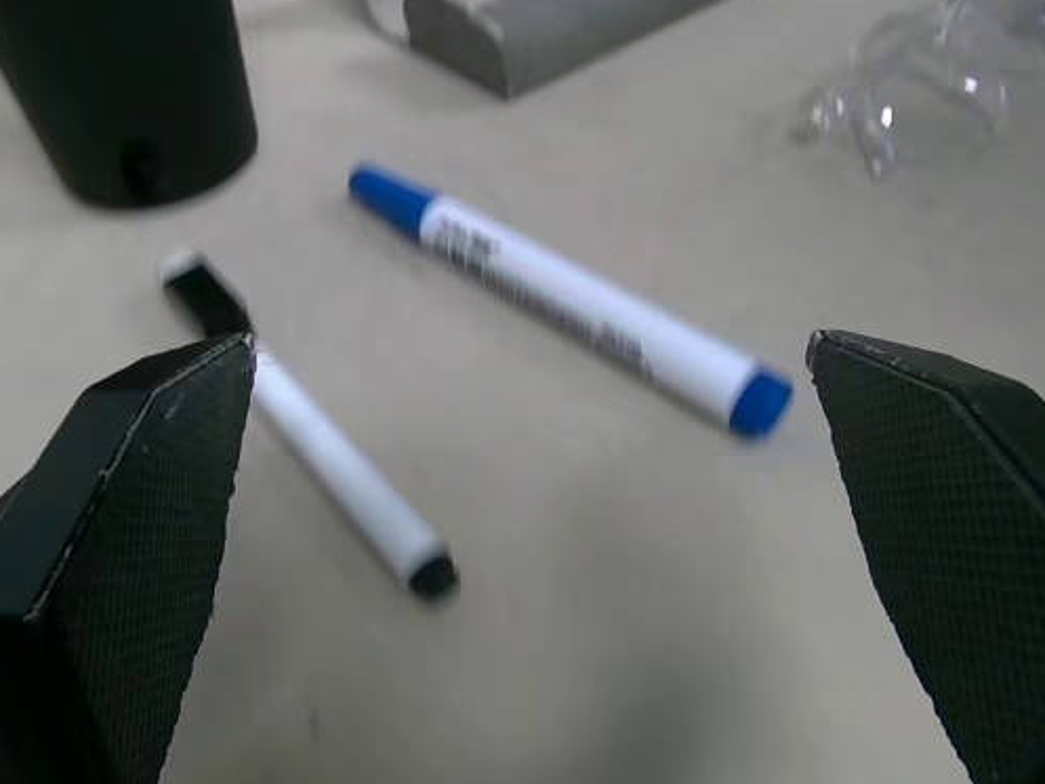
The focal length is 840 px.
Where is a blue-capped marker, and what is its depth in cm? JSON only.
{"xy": [625, 328], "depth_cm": 17.3}
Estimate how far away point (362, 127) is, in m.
0.261
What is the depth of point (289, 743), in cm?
12.3
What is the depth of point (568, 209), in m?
0.221
